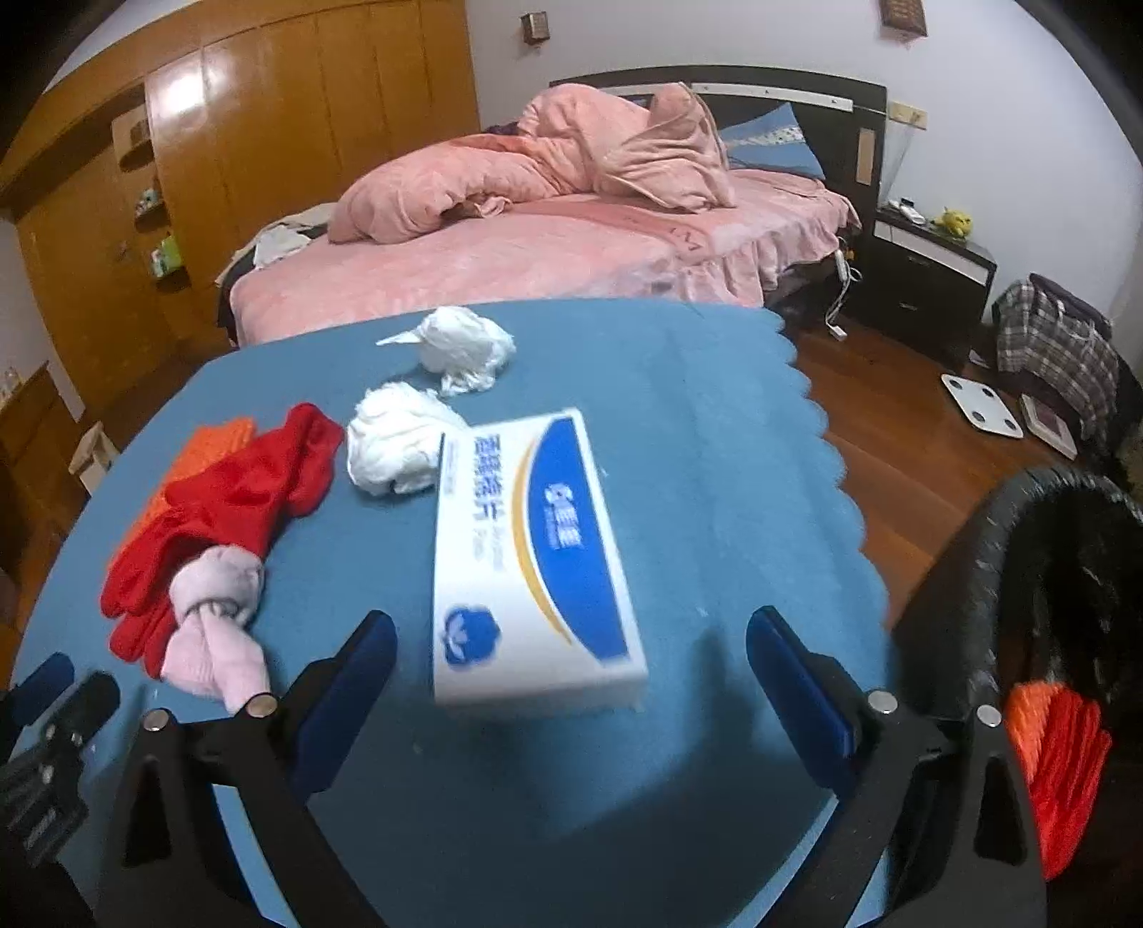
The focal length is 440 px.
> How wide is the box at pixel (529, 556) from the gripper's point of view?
approx. 5.3 centimetres
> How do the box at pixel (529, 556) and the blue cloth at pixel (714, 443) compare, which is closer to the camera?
the box
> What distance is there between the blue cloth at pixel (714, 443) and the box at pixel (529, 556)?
approx. 11.6 centimetres
